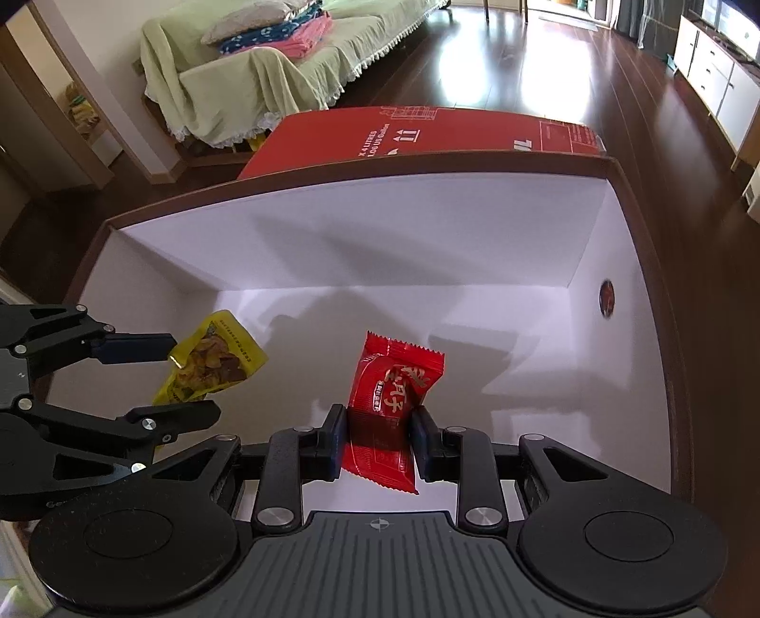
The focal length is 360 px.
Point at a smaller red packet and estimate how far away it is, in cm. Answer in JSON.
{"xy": [392, 395], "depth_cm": 12.3}
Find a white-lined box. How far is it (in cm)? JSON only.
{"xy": [361, 247], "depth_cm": 21.6}
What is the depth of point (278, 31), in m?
1.009
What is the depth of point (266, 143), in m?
0.387
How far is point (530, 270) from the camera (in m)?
0.213
